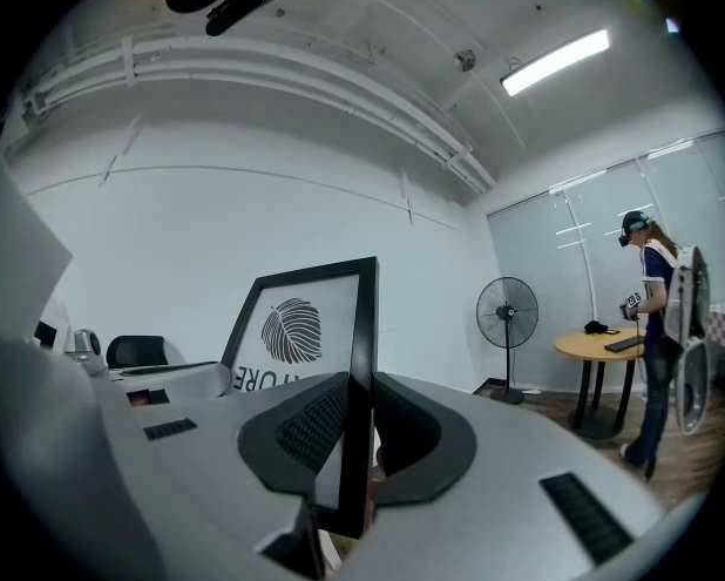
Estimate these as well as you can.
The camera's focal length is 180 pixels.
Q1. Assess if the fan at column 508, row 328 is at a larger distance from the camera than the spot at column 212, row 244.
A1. Yes.

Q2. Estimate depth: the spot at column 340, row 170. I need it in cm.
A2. Depth: 126.9 cm.

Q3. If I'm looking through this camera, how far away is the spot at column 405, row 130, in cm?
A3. I'd estimate 121.0 cm.

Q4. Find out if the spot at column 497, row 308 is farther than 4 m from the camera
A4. No.

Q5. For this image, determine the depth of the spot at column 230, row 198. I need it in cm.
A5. 83.1 cm from the camera.

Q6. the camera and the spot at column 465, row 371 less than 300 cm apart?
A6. Yes.

